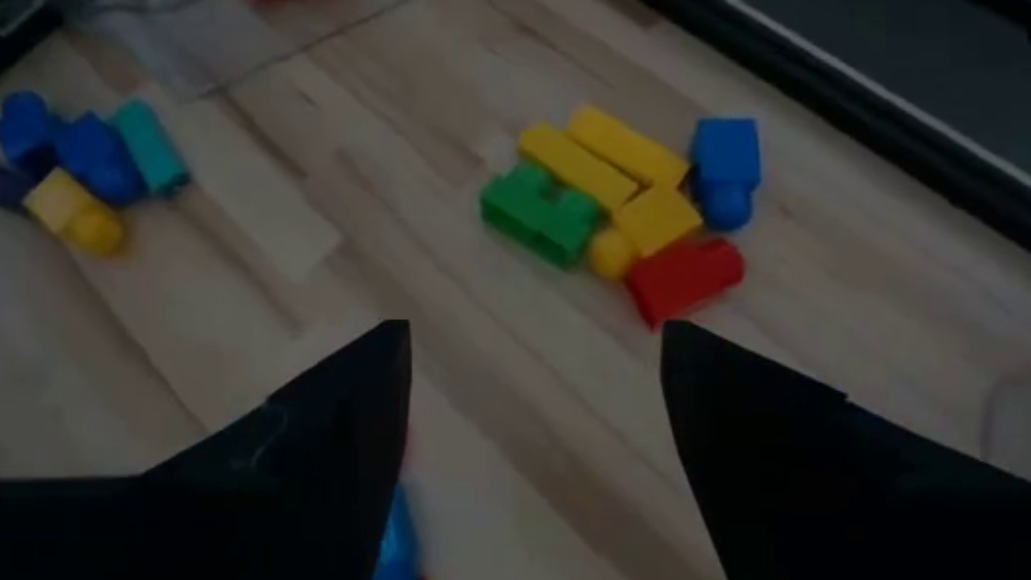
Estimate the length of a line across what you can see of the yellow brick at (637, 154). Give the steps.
True size ≈ 7.4 cm
Opposite edges: (575, 116), (678, 180)
Size in the image = √((678 - 575)² + (180 - 116)²) = 121 px
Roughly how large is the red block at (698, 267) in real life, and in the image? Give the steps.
True size ≈ 6.0 cm
Opposite edges: (635, 301), (735, 248)
Size in the image = √((735 - 635)² + (301 - 248)²) = 113 px
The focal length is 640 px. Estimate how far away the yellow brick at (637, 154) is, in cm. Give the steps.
Depth = focal length · true size / size in the image = 640 · 7.4 / 121 = 39.1 cm
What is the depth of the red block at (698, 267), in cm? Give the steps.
Depth = focal length · true size / size in the image = 640 · 6.0 / 113 = 34.0 cm
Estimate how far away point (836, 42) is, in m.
1.367
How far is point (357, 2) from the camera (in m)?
0.466
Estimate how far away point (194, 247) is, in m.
0.413
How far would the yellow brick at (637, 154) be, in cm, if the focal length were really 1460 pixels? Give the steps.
Depth = focal length · true size / size in the image = 1460 · 7.4 / 121 = 89.3 cm
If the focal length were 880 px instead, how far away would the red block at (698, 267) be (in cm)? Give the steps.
Depth = focal length · true size / size in the image = 880 · 6.0 / 113 = 46.7 cm
